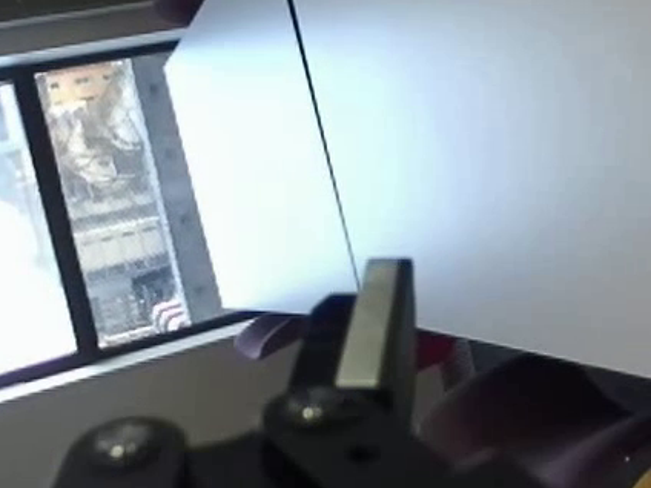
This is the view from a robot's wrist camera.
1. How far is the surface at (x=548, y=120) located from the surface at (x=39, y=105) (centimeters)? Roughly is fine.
291
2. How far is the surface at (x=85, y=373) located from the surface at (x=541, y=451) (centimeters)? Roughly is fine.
234
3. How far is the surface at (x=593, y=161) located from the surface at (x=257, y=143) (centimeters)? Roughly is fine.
139
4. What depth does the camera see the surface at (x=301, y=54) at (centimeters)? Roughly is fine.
181
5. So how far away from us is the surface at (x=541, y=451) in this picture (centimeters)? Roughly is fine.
142
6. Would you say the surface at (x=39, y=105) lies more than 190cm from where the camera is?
yes
